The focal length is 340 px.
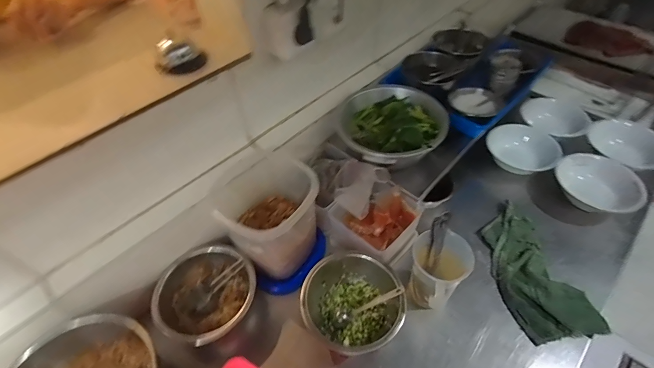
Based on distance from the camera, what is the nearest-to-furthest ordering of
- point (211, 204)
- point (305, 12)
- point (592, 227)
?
point (305, 12) → point (211, 204) → point (592, 227)

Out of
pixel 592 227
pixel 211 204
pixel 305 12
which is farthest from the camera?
pixel 592 227

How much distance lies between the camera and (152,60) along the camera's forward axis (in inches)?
21.54

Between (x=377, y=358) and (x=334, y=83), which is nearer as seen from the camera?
(x=377, y=358)

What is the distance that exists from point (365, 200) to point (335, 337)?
24.3cm

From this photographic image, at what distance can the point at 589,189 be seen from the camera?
2.341 feet

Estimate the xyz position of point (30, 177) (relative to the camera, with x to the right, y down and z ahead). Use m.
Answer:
(-0.425, -0.009, 0.490)

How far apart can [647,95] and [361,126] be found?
2.903 ft

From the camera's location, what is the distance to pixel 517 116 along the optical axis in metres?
0.837

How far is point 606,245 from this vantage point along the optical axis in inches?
26.92

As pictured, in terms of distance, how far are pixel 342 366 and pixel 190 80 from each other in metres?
0.540

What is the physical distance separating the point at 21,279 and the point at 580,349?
2.847 ft

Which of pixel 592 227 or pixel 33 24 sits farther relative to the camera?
pixel 592 227

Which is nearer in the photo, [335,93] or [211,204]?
[211,204]

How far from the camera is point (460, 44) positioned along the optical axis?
0.901 metres

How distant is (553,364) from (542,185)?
37.6cm

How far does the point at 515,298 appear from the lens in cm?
61.1

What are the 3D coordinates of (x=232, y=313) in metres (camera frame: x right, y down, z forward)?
(-0.164, 0.225, 0.596)

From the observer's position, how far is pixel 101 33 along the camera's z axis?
29.44 inches

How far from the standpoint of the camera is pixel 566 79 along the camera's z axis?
3.611 feet

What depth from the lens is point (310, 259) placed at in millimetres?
659

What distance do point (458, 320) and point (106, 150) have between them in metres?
0.656

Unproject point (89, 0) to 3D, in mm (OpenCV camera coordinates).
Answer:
(-504, -389, 726)
